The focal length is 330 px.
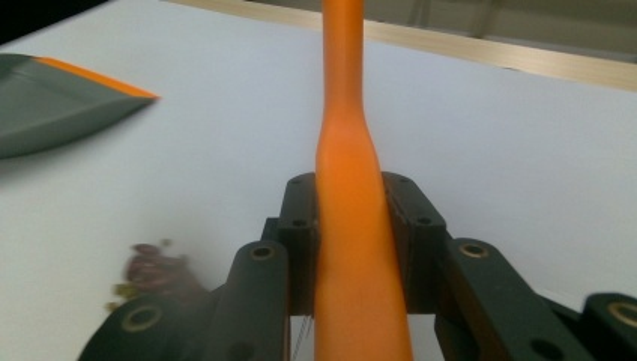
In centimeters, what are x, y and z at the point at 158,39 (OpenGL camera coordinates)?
(-19.1, 16.7, -38.7)

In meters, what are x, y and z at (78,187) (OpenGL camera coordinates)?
(-0.168, -0.005, -0.227)

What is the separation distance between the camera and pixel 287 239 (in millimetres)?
76

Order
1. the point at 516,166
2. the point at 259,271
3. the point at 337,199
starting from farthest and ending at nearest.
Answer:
1. the point at 516,166
2. the point at 337,199
3. the point at 259,271

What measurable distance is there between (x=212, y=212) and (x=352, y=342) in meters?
0.161

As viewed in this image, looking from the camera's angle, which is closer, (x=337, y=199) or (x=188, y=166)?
(x=337, y=199)

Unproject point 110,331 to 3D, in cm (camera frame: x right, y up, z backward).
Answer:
(-3.4, -2.5, -5.3)

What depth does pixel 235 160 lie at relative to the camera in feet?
0.784

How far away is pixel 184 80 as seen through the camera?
12.61 inches

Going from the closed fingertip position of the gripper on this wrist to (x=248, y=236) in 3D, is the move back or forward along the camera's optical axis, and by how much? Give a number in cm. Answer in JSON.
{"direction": "forward", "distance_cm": 8.0}

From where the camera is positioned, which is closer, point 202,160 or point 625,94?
point 202,160

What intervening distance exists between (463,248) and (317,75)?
0.271m

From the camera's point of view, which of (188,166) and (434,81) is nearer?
(188,166)

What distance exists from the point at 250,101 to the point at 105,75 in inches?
6.61

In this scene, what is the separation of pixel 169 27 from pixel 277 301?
45.0cm

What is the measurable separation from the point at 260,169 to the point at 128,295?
109mm

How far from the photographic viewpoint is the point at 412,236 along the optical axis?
0.243 ft

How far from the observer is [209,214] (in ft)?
0.674

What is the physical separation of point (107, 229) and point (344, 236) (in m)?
0.184

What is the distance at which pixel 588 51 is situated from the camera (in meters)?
1.151

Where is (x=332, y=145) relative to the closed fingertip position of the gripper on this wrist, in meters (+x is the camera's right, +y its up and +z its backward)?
(-0.005, 0.016, 0.025)

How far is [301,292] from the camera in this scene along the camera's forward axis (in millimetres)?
77

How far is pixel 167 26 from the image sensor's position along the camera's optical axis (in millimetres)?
414

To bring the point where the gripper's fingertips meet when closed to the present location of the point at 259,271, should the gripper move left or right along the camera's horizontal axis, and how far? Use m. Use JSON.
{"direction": "left", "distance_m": 0.020}

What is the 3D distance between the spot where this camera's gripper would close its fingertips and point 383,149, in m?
0.137

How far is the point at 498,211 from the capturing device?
19.8 centimetres

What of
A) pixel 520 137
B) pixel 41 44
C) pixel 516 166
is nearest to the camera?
pixel 516 166
